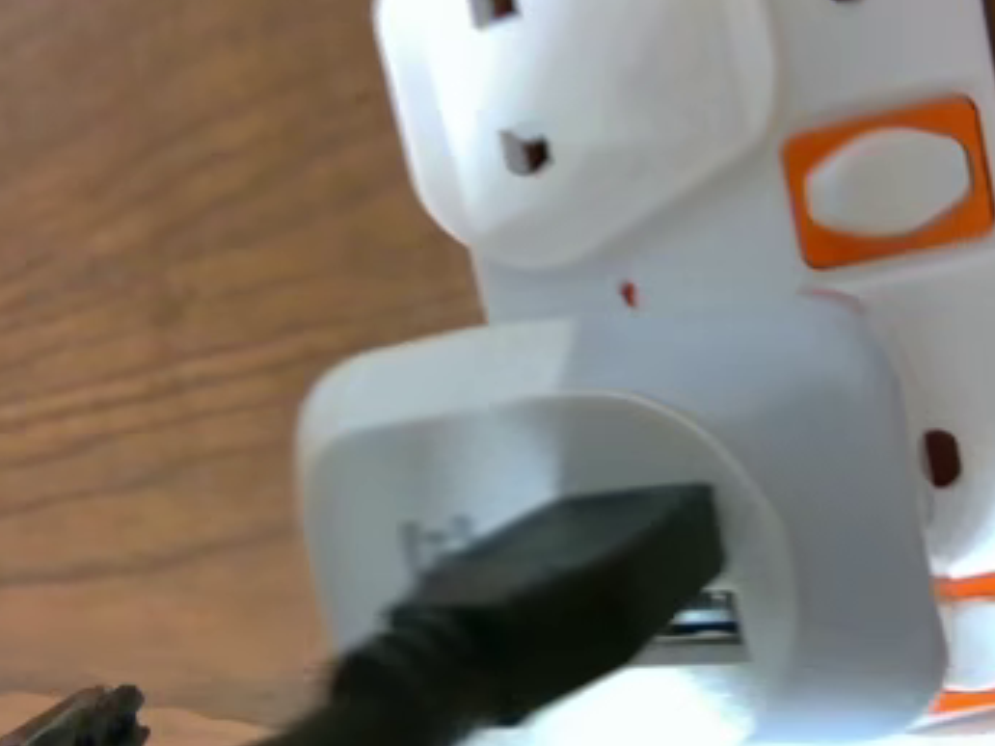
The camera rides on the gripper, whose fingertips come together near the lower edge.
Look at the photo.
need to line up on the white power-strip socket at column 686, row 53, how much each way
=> 1.3 cm right and 6.2 cm up.
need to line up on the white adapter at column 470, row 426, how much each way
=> 1.0 cm left and 3.1 cm up.
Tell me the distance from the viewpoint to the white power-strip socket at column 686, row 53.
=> Around 10.4 cm.
